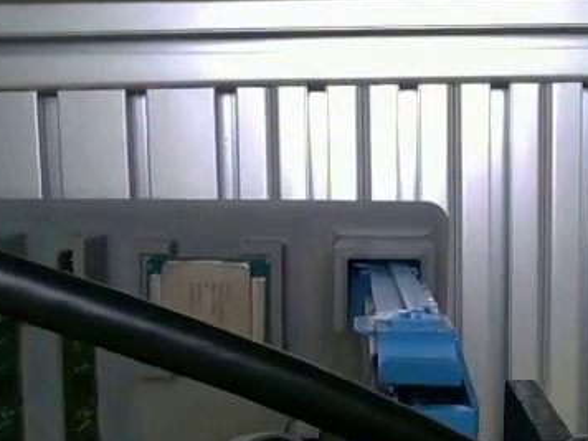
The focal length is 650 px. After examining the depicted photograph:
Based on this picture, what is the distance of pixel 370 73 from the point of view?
284 mm

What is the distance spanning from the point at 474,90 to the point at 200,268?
0.462 feet

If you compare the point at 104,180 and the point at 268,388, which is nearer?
the point at 268,388

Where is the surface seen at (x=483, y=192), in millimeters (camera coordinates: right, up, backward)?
(84, 13, -282)

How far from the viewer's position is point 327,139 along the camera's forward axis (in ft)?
0.95

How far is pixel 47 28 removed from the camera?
29.8 cm

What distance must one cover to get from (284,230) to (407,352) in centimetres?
16.2

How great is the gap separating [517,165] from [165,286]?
0.16 meters

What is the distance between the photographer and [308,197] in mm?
288

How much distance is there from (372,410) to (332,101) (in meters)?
0.22

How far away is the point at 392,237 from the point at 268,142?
0.229 feet

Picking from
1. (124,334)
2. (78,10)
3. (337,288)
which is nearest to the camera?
(124,334)

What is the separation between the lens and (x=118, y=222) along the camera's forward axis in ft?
0.95

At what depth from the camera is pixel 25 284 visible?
7.1cm

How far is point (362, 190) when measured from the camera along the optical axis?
28.6cm

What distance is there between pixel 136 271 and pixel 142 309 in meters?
0.22

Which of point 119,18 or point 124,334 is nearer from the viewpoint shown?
point 124,334

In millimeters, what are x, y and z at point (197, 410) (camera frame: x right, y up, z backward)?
(-42, -84, -292)

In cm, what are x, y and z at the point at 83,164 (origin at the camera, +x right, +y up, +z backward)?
(-9.2, 2.5, -30.1)

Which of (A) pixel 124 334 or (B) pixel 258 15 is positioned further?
(B) pixel 258 15

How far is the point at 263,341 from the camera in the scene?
0.27 meters

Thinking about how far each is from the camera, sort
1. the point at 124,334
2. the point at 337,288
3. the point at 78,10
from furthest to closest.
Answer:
the point at 78,10, the point at 337,288, the point at 124,334

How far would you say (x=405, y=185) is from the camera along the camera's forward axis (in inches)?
11.21
